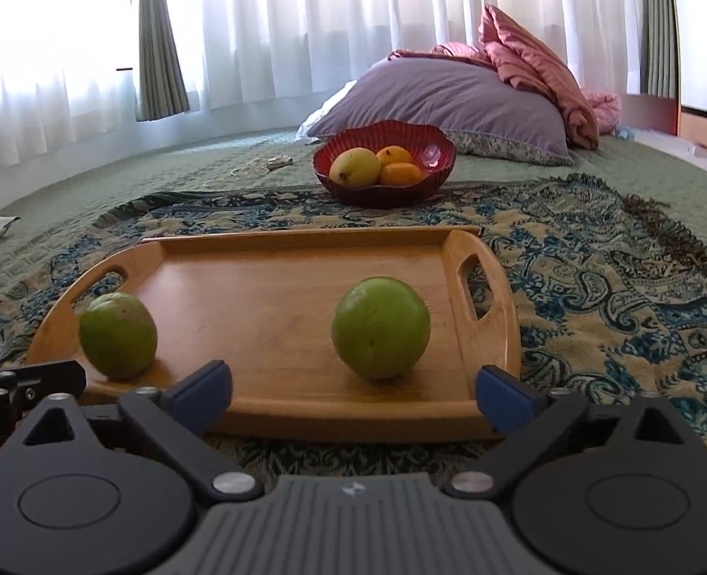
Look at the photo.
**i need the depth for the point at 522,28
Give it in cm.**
96.9cm or so.

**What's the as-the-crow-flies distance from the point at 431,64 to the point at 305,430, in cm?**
Around 105.6cm, point to point.

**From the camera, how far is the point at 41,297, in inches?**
Maybe 14.8in.

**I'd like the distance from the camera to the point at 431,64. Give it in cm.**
Its depth is about 97.7cm.

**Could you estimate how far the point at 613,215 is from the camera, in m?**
The point at 613,215 sits about 0.444m away.

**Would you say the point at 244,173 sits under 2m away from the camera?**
yes

